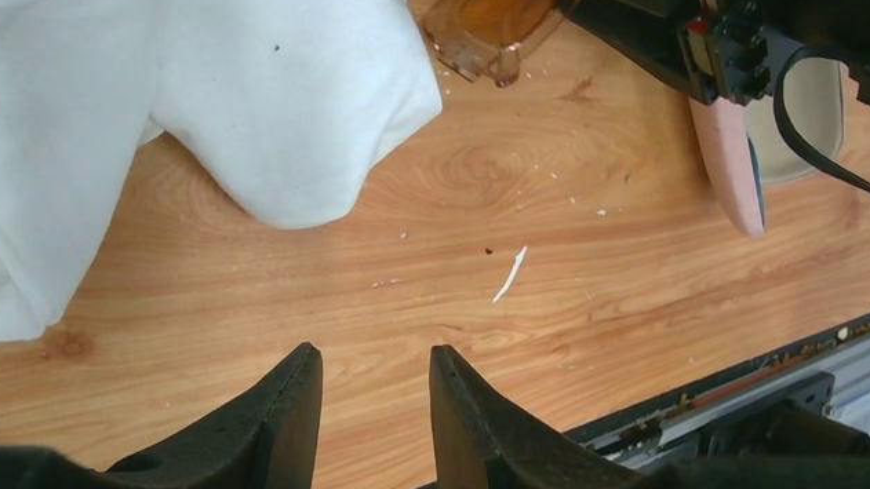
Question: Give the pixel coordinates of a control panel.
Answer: Not in this picture

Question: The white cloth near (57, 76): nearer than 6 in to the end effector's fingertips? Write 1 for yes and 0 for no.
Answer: 1

